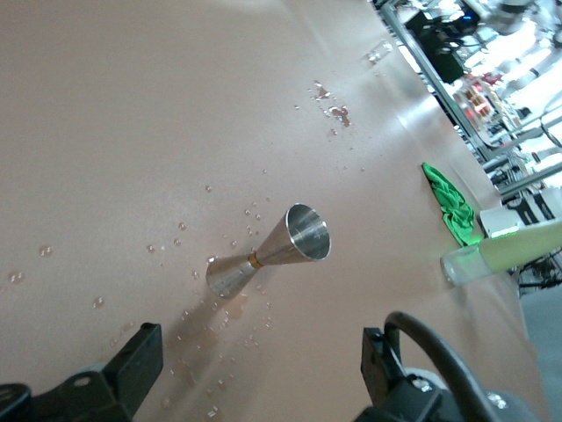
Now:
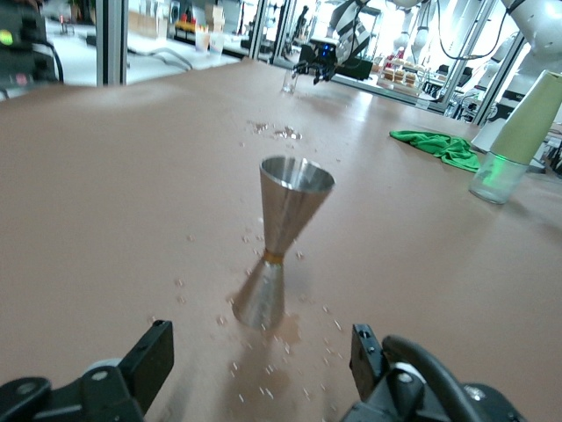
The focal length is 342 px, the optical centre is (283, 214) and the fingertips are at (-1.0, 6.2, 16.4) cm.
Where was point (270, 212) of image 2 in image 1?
[272, 242]
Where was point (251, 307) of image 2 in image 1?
[220, 278]
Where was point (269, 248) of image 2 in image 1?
[257, 255]
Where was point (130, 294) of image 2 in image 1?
[143, 218]
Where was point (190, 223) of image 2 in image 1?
[215, 173]
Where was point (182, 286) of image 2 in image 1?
[182, 230]
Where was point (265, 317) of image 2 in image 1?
[225, 290]
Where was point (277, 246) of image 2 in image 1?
[262, 259]
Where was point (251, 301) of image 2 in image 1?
[222, 275]
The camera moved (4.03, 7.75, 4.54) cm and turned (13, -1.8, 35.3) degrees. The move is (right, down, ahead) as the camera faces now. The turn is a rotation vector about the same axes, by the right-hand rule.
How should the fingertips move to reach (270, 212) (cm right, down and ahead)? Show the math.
Match in image 1: (272, 242)
Lens distortion: small
Corrected for the turn = (272, 242) rotated by (-13, 1.8, -35.3) degrees = (325, 316)
Parallax in y = 316 − 212 = 104 px
Pixels from centre = 316 − 214 = 102 px
Depth = (focal length × move down − pixels from centre × move ahead) / parallax = (342 × 7.75 − 102 × 4.54) / 104 = (2650.5 − 463.08) / 104 = 2187.42 / 104 = 21.0 cm
Right of the camera = (x − centre x) × depth / focal length = (270 − 283) × 21.0 / 342 = -0.8 cm
Down from the camera = (y − centre y) × depth / focal length = (212 − 214) × 21.0 / 342 = -0.1 cm
From the fingertips = (right, down, depth) − fingertips = (-0.8, -0.1, 21.0) − (-1.0, 6.2, 16.4) = (0.2, -6.3, 4.6) cm
Between the fingers? no
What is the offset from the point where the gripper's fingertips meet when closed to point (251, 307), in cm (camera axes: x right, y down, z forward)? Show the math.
Match in image 1: (220, 278)
Lens distortion: small
Corrected for the turn = (220, 278) rotated by (-13, 1.8, -35.3) degrees = (302, 382)
Parallax in y = 382 − 307 = 75 px
Pixels from centre = 382 − 214 = 168 px
Depth = (focal length × move down − pixels from centre × move ahead) / parallax = (342 × 7.75 − 168 × 4.54) / 75 = (2650.5 − 762.72) / 75 = 1887.78 / 75 = 25.2 cm
Right of the camera = (x − centre x) × depth / focal length = (251 − 283) × 25.2 / 342 = -2.4 cm
Down from the camera = (y − centre y) × depth / focal length = (307 − 214) × 25.2 / 342 = 6.9 cm
From the fingertips = (right, down, depth) − fingertips = (-2.4, 6.9, 25.2) − (-1.0, 6.2, 16.4) = (-1.4, 0.7, 8.8) cm
Between the fingers? no
